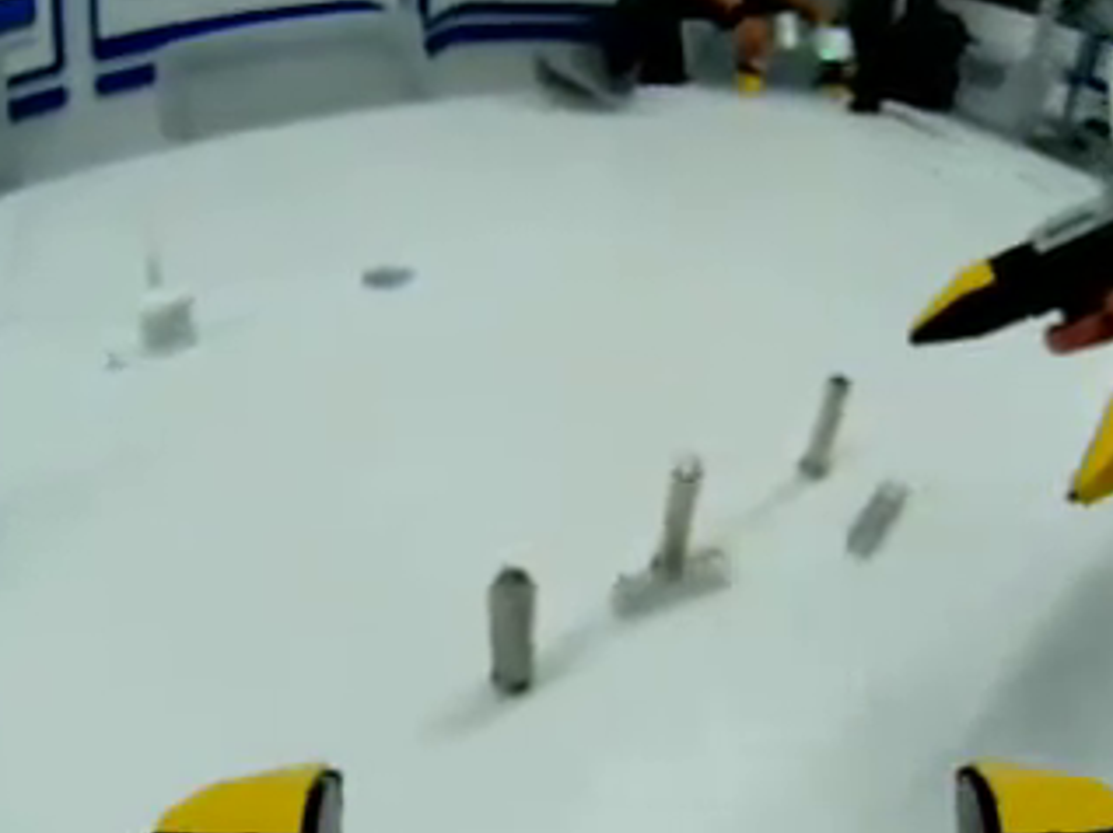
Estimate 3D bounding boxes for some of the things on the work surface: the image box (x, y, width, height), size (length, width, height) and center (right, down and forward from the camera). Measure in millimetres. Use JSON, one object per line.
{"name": "small metal cylinder", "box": [486, 567, 50, 126], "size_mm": [16, 9, 56], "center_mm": [-16, 78, 250]}

